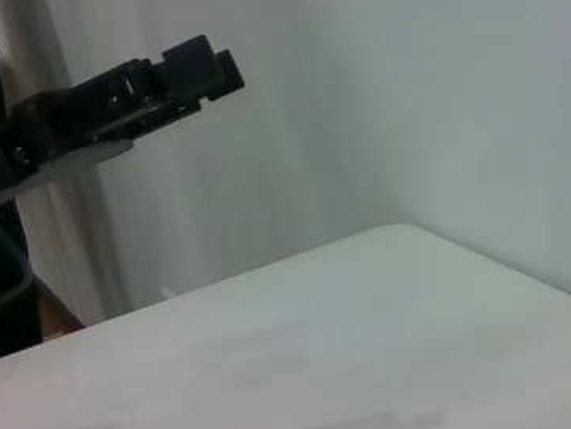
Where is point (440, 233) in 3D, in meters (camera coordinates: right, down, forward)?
(0.132, 0.016, 0.810)

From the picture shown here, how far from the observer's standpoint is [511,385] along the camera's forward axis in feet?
1.947

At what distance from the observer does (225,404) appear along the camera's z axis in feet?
2.131

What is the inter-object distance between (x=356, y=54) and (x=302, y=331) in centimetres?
25.4

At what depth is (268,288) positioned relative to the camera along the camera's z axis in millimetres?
800

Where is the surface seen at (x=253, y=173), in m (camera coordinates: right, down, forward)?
(-0.035, -0.046, 1.084)

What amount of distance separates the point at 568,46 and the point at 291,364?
287mm

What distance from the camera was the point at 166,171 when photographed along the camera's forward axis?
132.2cm

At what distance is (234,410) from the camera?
2.094 ft

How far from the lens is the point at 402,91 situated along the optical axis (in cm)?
78.0

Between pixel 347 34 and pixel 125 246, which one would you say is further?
pixel 125 246

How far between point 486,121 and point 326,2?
0.700 feet

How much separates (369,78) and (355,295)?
193mm

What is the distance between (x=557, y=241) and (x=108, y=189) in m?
1.032

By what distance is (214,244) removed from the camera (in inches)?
49.80

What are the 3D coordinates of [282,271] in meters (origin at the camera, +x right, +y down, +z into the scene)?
(-0.003, 0.049, 0.822)

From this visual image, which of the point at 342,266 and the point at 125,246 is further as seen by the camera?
the point at 125,246

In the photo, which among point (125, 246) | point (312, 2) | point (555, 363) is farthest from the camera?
point (125, 246)

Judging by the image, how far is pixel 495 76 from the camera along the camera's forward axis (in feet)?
2.201

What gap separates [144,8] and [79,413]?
64.9 cm

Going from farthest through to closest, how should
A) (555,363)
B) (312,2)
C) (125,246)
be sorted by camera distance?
(125,246) > (312,2) > (555,363)

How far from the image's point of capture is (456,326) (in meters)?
0.675

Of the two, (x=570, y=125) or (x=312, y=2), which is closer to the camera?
(x=570, y=125)
